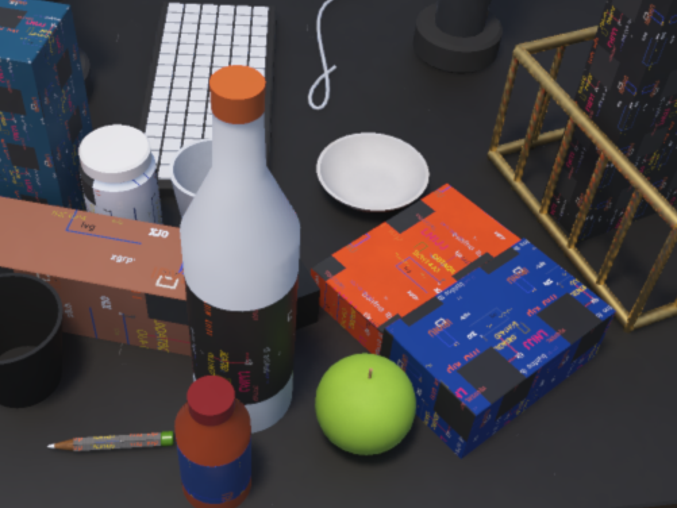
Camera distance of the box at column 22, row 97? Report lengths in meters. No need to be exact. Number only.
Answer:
0.68
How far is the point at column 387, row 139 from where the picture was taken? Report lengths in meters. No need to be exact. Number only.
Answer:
0.90
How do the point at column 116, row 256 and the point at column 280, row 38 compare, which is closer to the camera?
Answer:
point at column 116, row 256
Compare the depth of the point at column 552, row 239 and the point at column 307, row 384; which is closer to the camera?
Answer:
point at column 307, row 384
